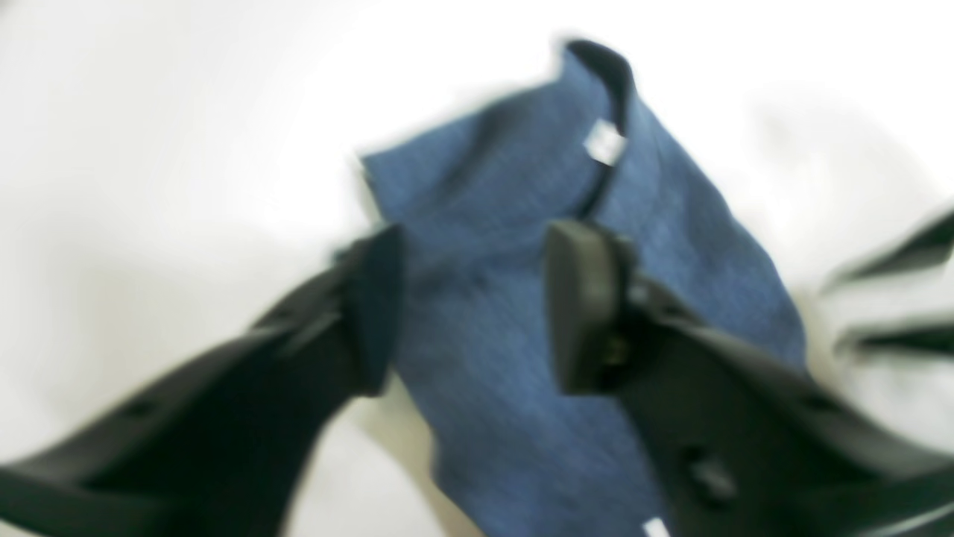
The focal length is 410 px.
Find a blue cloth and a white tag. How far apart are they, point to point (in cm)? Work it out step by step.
Blue cloth: at (522, 223), depth ≈ 20.2 cm
White tag: at (603, 142), depth ≈ 20.8 cm
Difference in the image plane ≈ 6.0 cm
Depth difference = 20.8 − 20.2 = 0.6 cm
Distance = √(difference in the image plane² + depth difference²) = √(6.0² + 0.6²) = 6.0 cm
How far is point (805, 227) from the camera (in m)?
0.204
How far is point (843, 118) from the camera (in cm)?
21.1
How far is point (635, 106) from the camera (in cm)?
20.8
